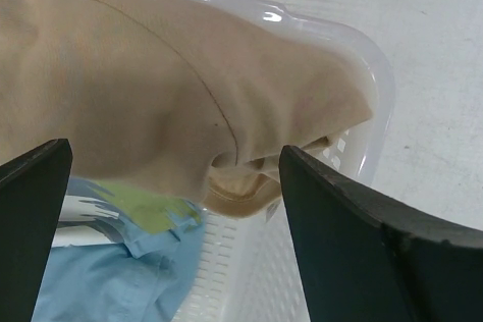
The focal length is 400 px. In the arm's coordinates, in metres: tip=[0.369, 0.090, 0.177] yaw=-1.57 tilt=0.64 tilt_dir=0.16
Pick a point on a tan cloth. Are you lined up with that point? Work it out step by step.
Tan cloth: at (175, 98)
Spot straight below the gripper: (183, 128)
Offset right in the picture ≈ -0.004 m
Offset up in the picture ≈ 0.013 m
Picture right, in the arm's axes = (cos(yaw), sin(yaw)) = (cos(-1.57), sin(-1.57)) = (0.001, -1.000)
Picture up, in the arm's axes = (-sin(yaw), cos(yaw)) = (1.000, 0.001)
Move = offset right · picture right + offset up · picture up = -0.004 · (0.001, -1.000) + 0.013 · (1.000, 0.001) = (0.013, 0.004) m
New position = tip + move = (0.369, 0.090) + (0.013, 0.004) = (0.382, 0.094) m
Distance to move = √(0.013² + 0.004²) = 0.014 m
Lined up (within 0.02 m)? 0.014 < 0.02, so yes
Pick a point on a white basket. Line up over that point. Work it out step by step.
White basket: at (246, 299)
Spot straight below the gripper: (183, 128)
Offset right in the picture ≈ 0.038 m
Offset up in the picture ≈ -0.205 m
Picture right, in the arm's axes = (cos(yaw), sin(yaw)) = (cos(-1.57), sin(-1.57)) = (0.001, -1.000)
Picture up, in the arm's axes = (-sin(yaw), cos(yaw)) = (1.000, 0.001)
Move = offset right · picture right + offset up · picture up = 0.038 · (0.001, -1.000) + (-0.205) · (1.000, 0.001) = (-0.205, -0.038) m
New position = tip + move = (0.369, 0.090) + (-0.205, -0.038) = (0.164, 0.052) m
Distance to move = √((-0.205)² + (-0.038)²) = 0.208 m
Lined up before moving (within 0.02 m)? 0.208 ≥ 0.02, so no
